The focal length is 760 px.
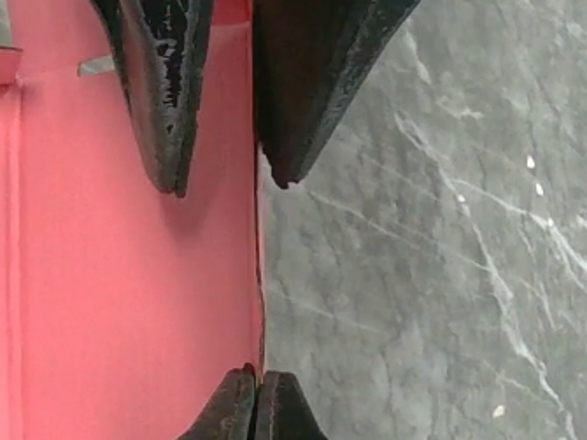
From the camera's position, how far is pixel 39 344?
0.636ft

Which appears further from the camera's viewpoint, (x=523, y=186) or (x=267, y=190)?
(x=523, y=186)

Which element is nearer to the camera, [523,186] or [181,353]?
[181,353]

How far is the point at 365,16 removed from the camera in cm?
10.9

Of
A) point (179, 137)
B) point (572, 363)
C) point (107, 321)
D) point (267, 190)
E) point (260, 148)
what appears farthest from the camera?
point (572, 363)

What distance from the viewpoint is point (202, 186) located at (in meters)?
0.158

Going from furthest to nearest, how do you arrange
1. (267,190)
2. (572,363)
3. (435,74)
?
(572,363)
(435,74)
(267,190)

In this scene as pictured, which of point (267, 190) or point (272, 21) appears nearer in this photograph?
point (272, 21)

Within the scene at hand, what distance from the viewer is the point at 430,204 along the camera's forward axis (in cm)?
26.7

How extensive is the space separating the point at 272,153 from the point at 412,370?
0.142 m

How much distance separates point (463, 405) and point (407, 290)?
4.9cm

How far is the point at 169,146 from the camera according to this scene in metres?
0.122

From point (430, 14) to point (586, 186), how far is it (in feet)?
0.306

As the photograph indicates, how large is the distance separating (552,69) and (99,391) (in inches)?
8.32

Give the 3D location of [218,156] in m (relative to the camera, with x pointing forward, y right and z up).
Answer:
(0.155, -0.015, 0.012)

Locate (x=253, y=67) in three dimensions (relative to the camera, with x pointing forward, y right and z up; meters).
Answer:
(0.149, -0.008, 0.029)

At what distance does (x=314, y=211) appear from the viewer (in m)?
0.248

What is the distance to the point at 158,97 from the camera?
0.112 metres

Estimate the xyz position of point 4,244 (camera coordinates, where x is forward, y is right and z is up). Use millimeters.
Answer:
(201, -76, -7)

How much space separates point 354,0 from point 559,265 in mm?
213

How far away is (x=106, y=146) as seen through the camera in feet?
0.600

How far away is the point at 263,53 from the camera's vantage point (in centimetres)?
14.0

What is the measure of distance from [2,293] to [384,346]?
12.4 centimetres
